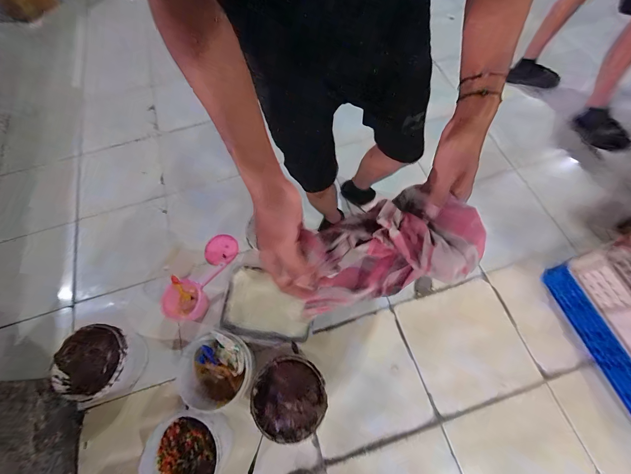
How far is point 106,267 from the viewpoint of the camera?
1.20 metres

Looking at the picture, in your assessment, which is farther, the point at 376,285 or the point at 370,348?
the point at 370,348

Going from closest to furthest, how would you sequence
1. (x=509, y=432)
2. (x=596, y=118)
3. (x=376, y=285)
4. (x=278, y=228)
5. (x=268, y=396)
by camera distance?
(x=278, y=228), (x=376, y=285), (x=268, y=396), (x=509, y=432), (x=596, y=118)

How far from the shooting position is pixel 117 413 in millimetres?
991

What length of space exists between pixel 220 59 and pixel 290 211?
21.1cm

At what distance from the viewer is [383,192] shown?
1435 millimetres

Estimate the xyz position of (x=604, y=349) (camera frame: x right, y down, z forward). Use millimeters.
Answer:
(974, 378, 937)

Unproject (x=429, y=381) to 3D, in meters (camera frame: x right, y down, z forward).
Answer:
(0.406, 0.512, 0.987)

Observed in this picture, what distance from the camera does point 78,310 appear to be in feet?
3.67

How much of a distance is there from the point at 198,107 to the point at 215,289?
3.460ft

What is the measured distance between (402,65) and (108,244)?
1.35 meters

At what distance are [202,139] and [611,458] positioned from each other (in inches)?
82.22

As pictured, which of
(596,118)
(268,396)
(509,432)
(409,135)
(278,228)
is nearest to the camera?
(278,228)

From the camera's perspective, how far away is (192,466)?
82.8 cm

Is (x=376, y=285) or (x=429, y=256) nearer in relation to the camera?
(x=429, y=256)

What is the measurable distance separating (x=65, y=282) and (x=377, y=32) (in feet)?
4.63

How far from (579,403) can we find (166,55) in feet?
8.20

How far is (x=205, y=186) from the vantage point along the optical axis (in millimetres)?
1425

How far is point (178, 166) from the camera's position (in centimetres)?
141.5

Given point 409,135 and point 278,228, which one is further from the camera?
point 409,135

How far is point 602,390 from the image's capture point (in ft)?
3.10

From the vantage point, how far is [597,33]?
5.021 ft

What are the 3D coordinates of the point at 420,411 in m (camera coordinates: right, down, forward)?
(0.362, 0.599, 0.955)
